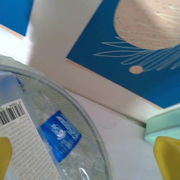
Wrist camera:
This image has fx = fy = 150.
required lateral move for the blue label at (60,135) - Left
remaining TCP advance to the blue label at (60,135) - 4.7 centimeters
